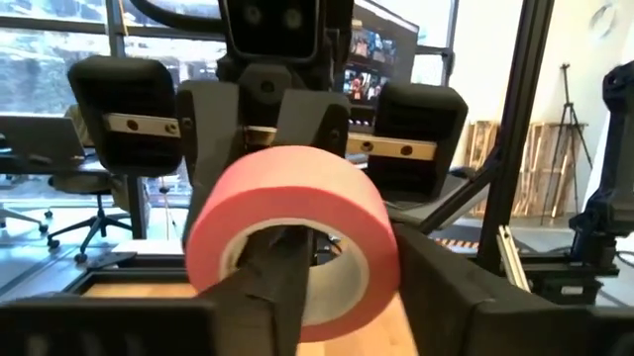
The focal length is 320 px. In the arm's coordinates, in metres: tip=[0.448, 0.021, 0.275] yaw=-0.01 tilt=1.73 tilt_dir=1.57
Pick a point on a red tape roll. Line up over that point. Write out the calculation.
Red tape roll: pixel (291, 184)
Going straight down, the gripper lands at: (348, 254)
Offset right in the picture ~ -0.019 m
Offset up in the picture ~ -0.023 m, after correcting for the viewing angle (in raw pixels, the point is above the landing spot)
Picture right, in the arm's axes = (cos(yaw), sin(yaw)) = (cos(-0.01), sin(-0.01)) = (1.000, -0.010)
Picture up, in the arm's axes = (-sin(yaw), cos(yaw)) = (0.010, 1.000)
Move = offset right * picture right + offset up * picture up = -0.019 * (1.000, -0.010) + (-0.023) * (0.010, 1.000) = (-0.019, -0.023) m
New position = tip + move = (0.448, 0.021) + (-0.019, -0.023) = (0.429, -0.002) m
Distance to move = sqrt((-0.019)**2 + (-0.023)**2) = 0.030 m
Lined up before the move (within 0.02 m)? 0.030 >= 0.02, so no
